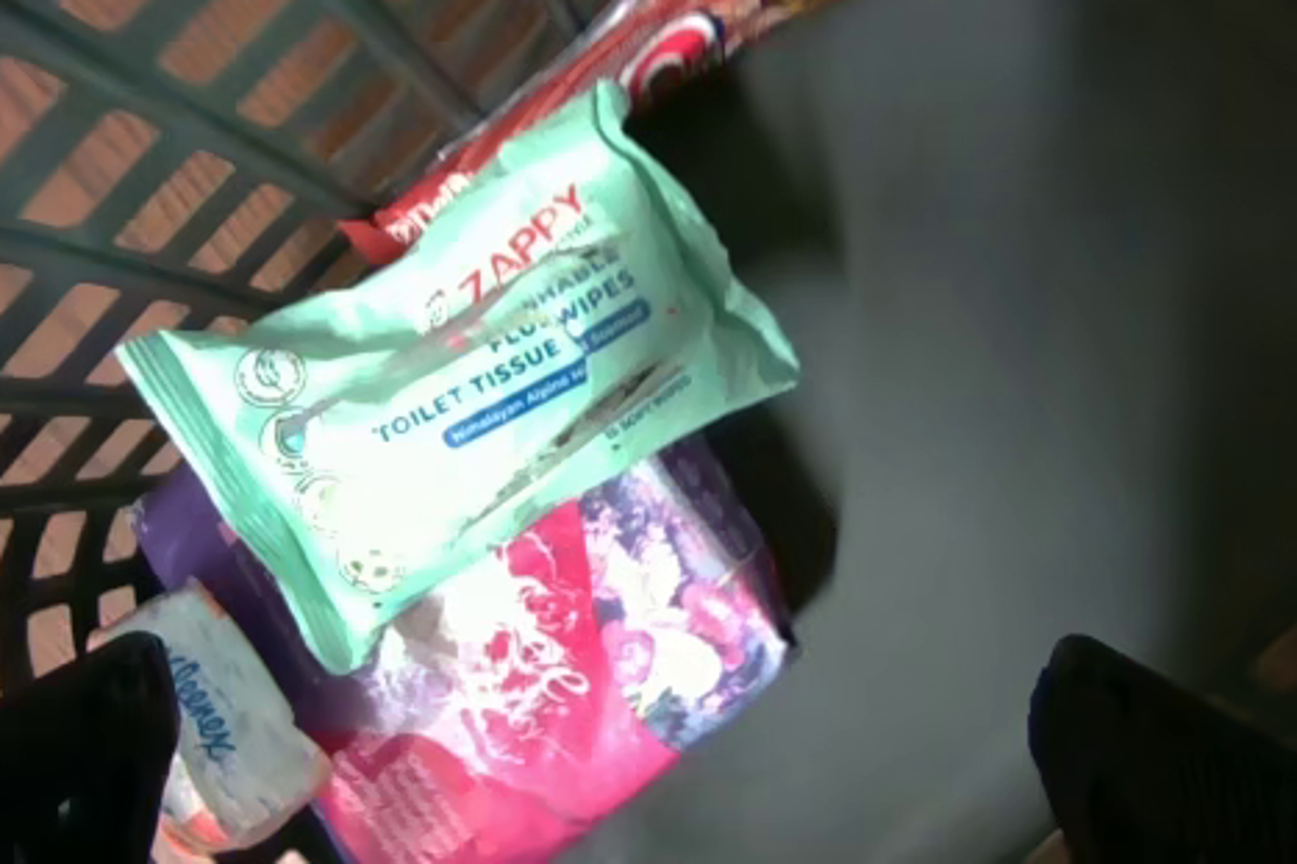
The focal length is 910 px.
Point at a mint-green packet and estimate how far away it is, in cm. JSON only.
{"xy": [440, 395], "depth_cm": 18.7}
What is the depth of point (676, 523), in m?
0.206
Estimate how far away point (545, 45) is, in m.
0.229
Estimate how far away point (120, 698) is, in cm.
8.6
